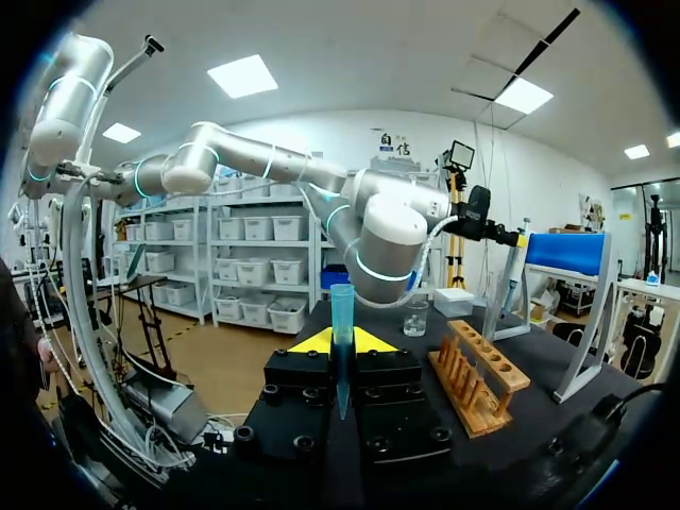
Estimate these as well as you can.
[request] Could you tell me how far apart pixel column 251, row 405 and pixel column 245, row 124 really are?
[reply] approximately 10.4 feet
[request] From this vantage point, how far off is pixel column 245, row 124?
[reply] approximately 8.4 feet
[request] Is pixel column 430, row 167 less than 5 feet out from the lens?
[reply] no
